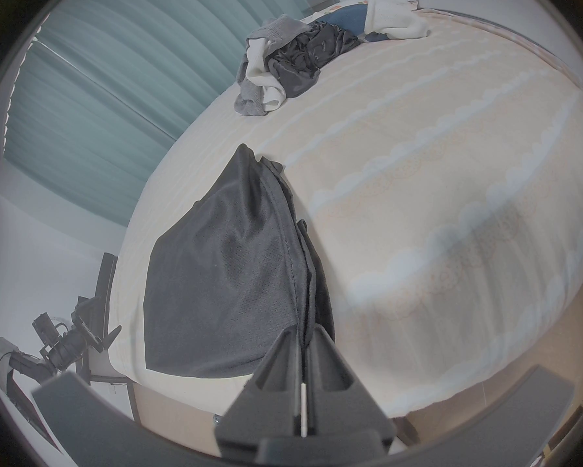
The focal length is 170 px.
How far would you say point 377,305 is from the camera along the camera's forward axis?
8.8cm

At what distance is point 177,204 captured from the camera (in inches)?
13.70

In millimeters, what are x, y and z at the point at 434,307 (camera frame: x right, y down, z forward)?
(79, 41, 70)

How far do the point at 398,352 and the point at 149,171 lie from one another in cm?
222.1

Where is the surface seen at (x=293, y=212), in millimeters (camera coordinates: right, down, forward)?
(2, -17, 134)

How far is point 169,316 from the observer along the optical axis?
174 millimetres

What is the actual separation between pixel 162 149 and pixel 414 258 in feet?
6.560

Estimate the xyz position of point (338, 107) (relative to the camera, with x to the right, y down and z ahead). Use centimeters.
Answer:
(5.7, -15.7, 17.8)

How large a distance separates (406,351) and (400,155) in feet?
0.452

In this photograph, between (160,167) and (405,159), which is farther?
(160,167)

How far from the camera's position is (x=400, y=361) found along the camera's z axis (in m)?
0.069

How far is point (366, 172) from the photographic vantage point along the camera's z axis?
126 mm

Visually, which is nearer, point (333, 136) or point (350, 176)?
point (350, 176)

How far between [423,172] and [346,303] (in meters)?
0.109

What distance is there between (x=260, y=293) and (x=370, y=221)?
92 millimetres

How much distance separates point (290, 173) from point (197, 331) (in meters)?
0.186

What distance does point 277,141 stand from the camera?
0.213m

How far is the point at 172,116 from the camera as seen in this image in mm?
1125

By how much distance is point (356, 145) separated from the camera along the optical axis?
14.1cm

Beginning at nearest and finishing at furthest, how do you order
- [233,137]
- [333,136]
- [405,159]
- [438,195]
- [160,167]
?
[438,195], [405,159], [333,136], [233,137], [160,167]

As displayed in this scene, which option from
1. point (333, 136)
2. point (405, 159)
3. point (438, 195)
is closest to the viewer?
point (438, 195)

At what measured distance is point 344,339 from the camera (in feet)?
0.296

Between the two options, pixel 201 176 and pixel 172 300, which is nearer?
pixel 172 300
